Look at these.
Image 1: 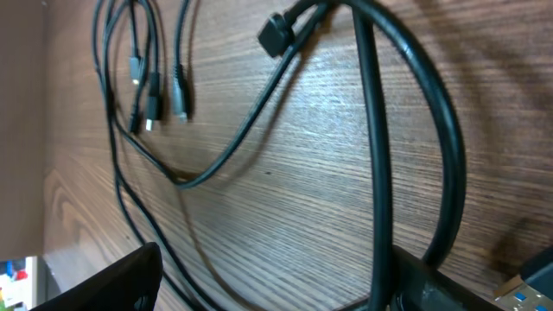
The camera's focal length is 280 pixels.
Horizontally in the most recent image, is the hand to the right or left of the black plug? Right.
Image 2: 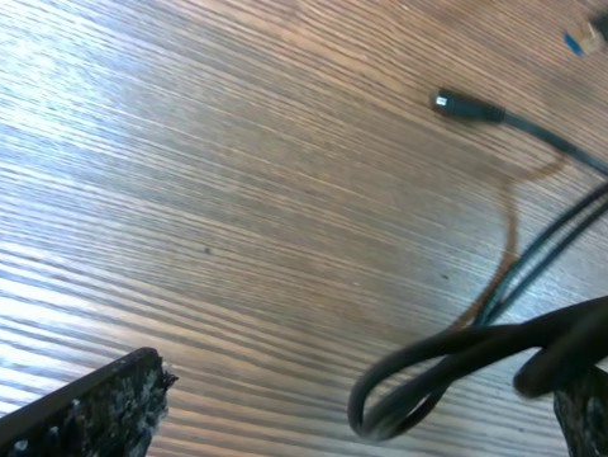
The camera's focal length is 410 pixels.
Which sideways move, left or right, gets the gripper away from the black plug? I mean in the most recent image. Left.
